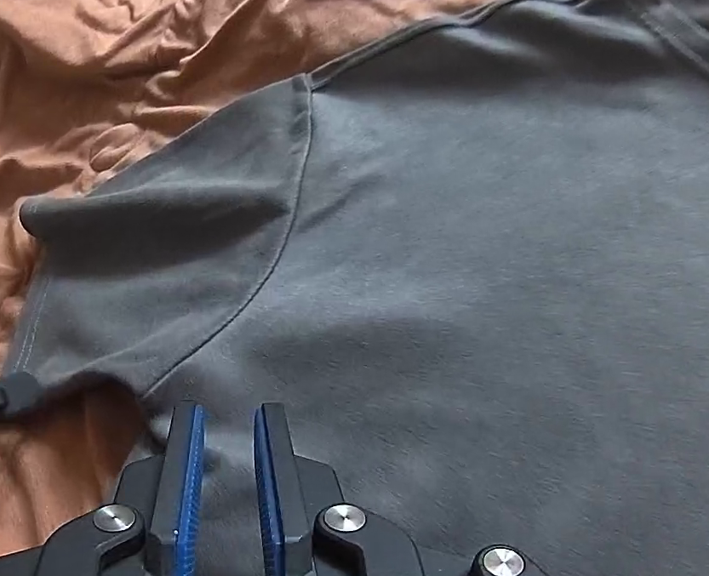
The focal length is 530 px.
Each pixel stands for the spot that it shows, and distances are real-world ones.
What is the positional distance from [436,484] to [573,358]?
0.06 m

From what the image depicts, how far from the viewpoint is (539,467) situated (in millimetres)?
161

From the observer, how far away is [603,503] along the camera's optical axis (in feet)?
0.49

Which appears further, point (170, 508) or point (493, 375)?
point (493, 375)

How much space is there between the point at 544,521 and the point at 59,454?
21.2cm

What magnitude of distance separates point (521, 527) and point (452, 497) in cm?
2.6

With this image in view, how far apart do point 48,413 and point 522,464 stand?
0.22 metres

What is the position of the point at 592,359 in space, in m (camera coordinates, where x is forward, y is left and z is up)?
(0.172, -0.083, -0.024)

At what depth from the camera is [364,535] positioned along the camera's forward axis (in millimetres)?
75

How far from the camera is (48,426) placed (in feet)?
0.75

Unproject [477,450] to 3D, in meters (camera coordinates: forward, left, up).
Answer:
(0.169, -0.042, -0.053)

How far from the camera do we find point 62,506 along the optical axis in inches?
8.04

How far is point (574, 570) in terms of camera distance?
0.466 ft

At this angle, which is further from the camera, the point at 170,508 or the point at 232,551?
the point at 232,551

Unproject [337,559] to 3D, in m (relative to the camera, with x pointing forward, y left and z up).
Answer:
(0.074, 0.001, -0.041)

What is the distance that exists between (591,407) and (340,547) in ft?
0.40

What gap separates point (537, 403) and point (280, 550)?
121 mm

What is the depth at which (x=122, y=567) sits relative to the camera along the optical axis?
0.07 metres

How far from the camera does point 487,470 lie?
165mm

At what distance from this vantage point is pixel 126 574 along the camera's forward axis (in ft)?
0.21
